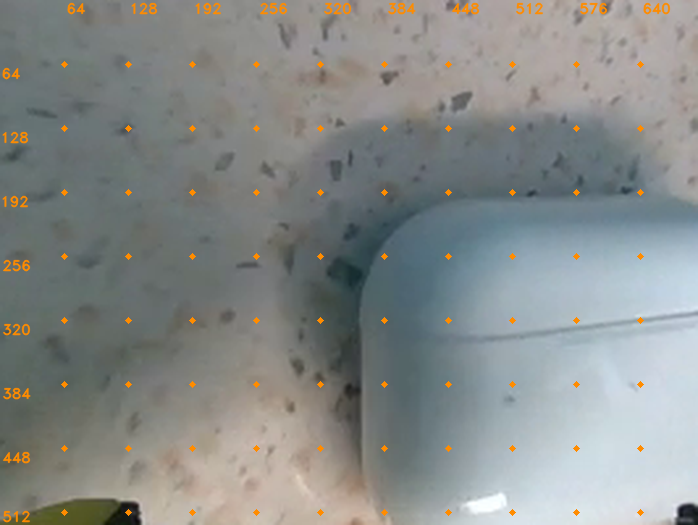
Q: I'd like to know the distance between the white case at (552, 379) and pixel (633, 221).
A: 1.0 inches
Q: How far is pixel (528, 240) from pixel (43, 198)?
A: 2.1 inches
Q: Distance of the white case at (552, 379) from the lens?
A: 4.7 inches
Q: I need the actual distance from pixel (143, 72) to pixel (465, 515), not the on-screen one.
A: 2.4 inches
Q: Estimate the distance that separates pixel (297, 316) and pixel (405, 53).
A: 1.4 inches
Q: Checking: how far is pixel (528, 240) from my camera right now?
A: 4.6 inches
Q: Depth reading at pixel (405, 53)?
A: 5.1 inches
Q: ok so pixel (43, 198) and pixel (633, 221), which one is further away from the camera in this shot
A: pixel (633, 221)
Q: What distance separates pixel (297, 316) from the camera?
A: 4.9 inches
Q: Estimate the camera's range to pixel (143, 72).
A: 4.4 inches
